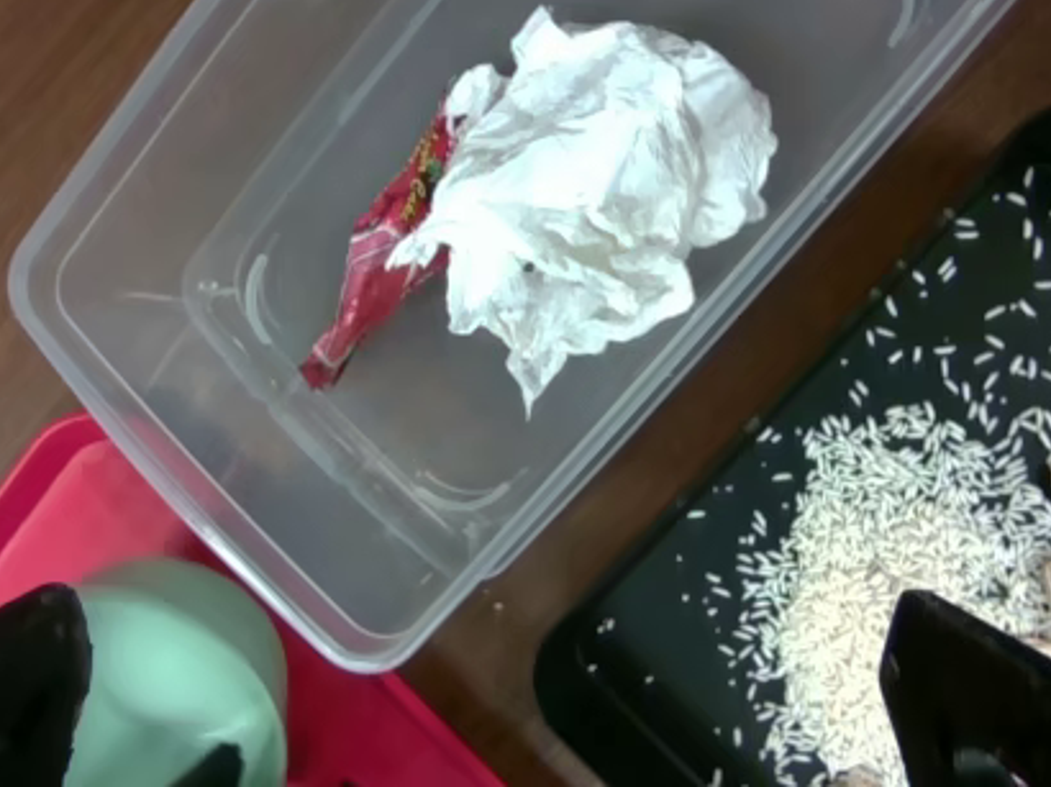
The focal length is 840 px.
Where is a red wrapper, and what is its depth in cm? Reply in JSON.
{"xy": [380, 285], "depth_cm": 32.8}
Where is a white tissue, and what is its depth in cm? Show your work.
Location: (603, 180)
Edge pixels: (449, 312), (717, 58)
Apparent size = sqrt((717 - 449)**2 + (312 - 58)**2) = 369 px
Real size ~ 13.1 cm
Distance from the camera = focal length * real size / apparent size = 840 * 13.1 / 369 = 29.8 cm
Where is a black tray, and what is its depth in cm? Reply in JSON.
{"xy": [642, 701], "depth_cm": 31.3}
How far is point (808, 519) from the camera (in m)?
0.300
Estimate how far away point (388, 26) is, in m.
0.350
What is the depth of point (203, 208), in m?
0.343
